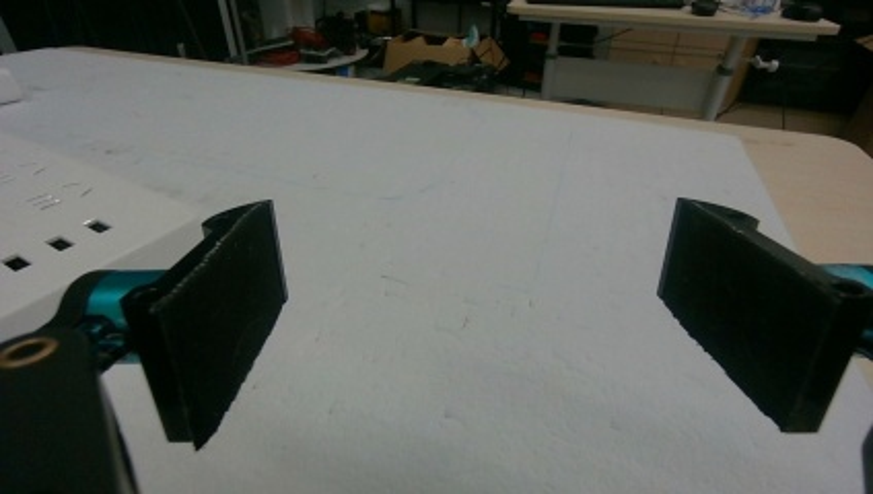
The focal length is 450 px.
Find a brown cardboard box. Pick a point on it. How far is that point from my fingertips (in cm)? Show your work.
Where the fingertips would meet: at (471, 272), depth ≈ 11.2 cm
Brown cardboard box: at (416, 46), depth ≈ 242.2 cm
Forward = object depth − fingertip depth = 242.2 − 11.2 = 231.0 cm
Right of the fingertips ≈ -11.1 cm
Down from the fingertips ≈ -109.3 cm
Straight-line distance = √(forward² + right² + down²) = √(231.0² + (-11.1)² + (-109.3)²) = 255.8 cm
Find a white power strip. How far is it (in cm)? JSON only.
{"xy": [85, 223], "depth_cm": 18.1}
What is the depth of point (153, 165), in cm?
29.3
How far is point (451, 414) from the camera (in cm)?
14.6
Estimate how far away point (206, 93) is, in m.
0.426
